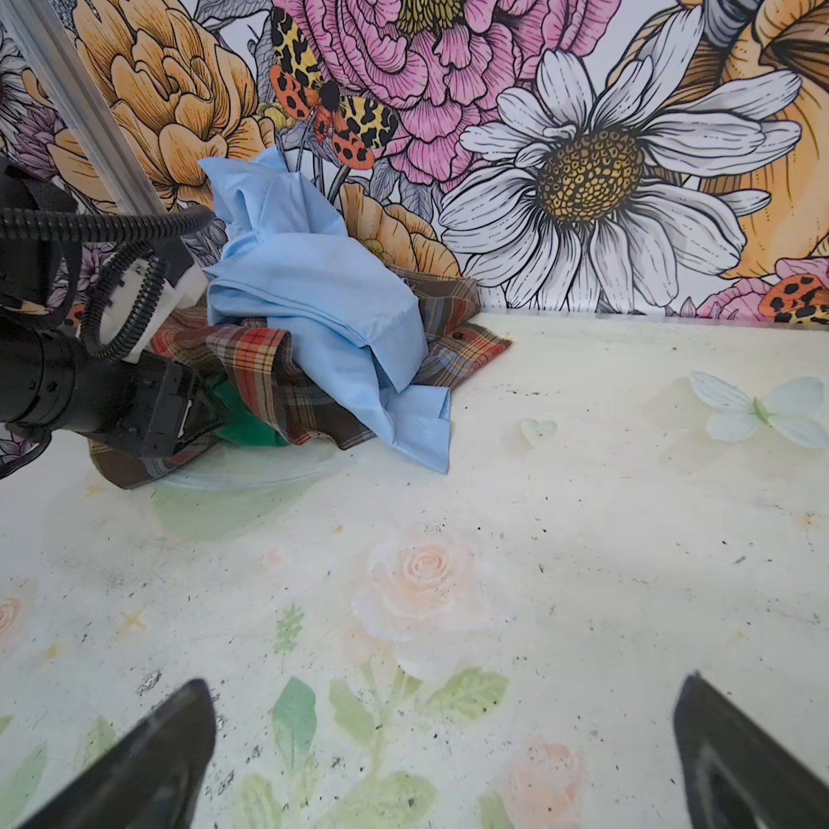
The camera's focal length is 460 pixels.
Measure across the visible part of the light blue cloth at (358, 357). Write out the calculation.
True size ≈ 37.0 cm
Edge pixels: (214, 202), (448, 454)
Size in pixels = √((448 - 214)² + (454 - 202)²) = 344 px
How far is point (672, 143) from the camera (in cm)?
41.9
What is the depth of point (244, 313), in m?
0.449
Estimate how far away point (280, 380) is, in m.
0.426
